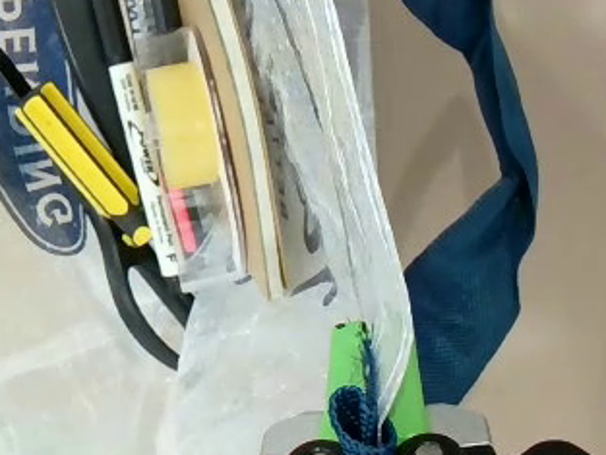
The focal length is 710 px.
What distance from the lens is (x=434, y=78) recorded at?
0.968ft

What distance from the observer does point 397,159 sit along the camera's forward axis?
1.018 ft

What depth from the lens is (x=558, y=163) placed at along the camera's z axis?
28.1 centimetres

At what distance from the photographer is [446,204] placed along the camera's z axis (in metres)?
0.305

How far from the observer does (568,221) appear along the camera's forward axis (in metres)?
0.284

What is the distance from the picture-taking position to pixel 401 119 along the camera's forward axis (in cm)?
30.5
